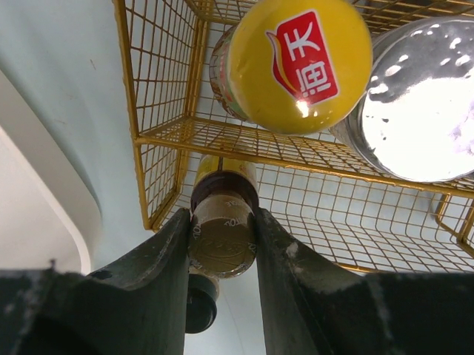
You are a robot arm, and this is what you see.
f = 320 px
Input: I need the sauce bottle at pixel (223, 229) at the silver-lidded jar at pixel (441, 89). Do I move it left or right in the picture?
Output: right
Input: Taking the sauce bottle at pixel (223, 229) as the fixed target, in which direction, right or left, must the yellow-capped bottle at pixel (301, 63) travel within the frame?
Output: left
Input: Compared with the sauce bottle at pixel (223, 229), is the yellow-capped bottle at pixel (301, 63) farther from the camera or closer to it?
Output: closer
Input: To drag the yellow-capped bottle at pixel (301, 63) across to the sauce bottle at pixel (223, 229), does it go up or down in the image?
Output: down
